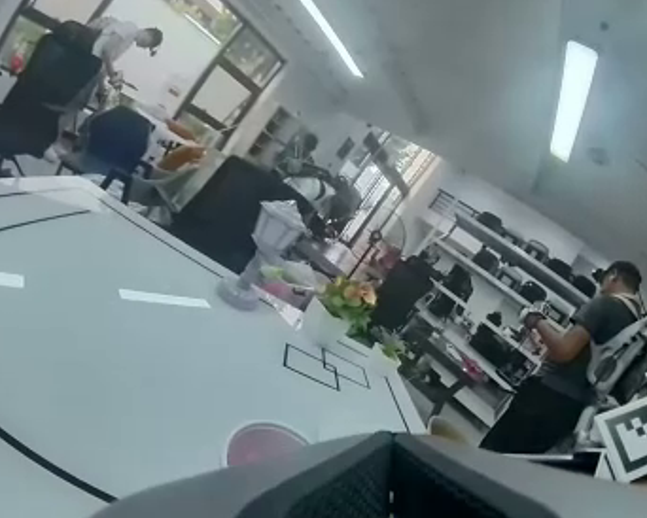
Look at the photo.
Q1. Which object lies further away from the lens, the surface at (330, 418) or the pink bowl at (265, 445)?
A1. The surface at (330, 418).

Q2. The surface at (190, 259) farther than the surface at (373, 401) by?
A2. 9.2 cm.

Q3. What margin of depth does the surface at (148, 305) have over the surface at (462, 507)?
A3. 28.6 cm.

